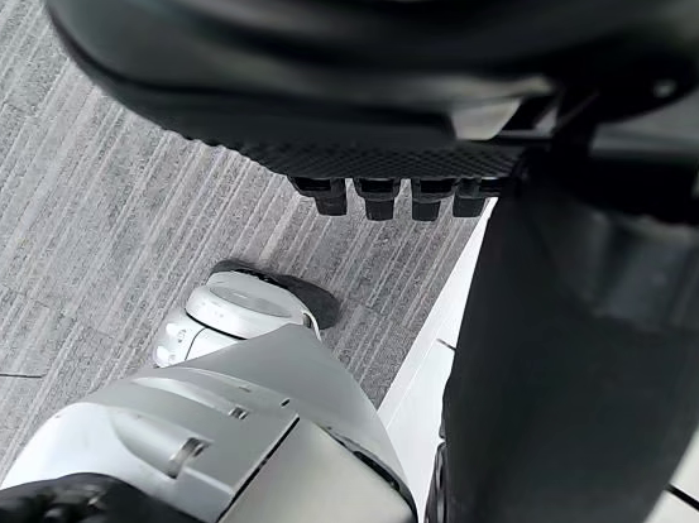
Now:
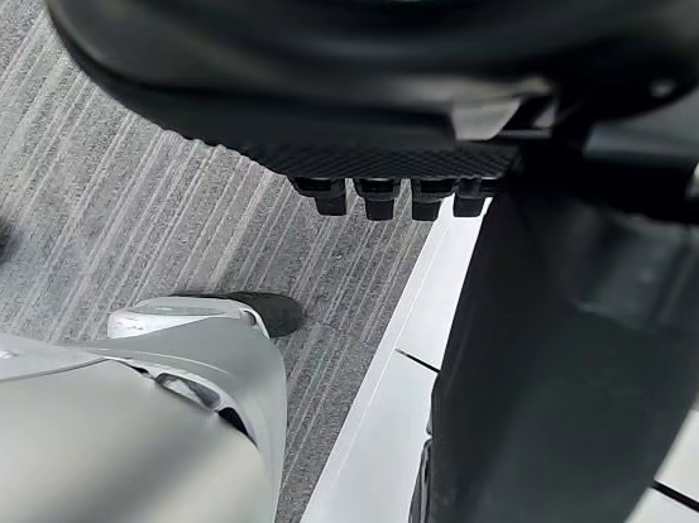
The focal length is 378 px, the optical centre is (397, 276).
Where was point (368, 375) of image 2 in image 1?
[407, 361]
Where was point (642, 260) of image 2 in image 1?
on the gripper
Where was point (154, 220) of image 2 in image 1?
[211, 195]
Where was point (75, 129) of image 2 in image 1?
hidden
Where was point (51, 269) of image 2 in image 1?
[115, 237]
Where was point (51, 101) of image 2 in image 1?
hidden
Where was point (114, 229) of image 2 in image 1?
[174, 202]
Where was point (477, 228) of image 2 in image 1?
hidden
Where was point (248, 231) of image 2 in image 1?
[298, 210]
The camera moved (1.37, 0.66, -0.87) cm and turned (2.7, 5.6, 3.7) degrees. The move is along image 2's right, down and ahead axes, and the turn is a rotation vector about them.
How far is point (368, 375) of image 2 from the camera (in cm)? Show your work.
In image 1: (407, 361)
Lens distortion: small
With the camera's turn undone = (407, 361) rotated by (-2.7, -5.6, -3.7) degrees = (376, 380)
Shift in x = 376 - 368 = 8 px, too small to triangulate
Depth by eye ≈ 61.6 cm
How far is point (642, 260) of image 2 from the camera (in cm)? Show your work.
In image 1: it moves with the camera, so can't triangulate
Depth by eye ≈ 4.0 cm
